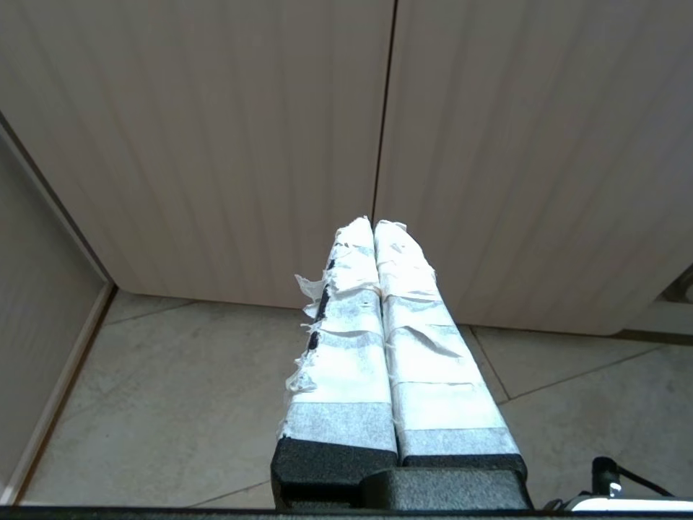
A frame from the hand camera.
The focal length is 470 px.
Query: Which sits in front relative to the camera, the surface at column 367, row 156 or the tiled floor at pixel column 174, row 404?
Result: The surface at column 367, row 156.
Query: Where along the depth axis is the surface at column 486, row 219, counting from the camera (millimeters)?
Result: ~580 mm.
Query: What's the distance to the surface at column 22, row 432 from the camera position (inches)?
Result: ~25.7 in.
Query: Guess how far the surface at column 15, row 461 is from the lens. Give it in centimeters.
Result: ~64.5 cm.
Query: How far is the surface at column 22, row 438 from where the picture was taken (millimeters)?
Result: ~655 mm.
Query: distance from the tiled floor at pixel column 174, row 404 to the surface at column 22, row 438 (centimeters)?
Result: ~21.0 cm.
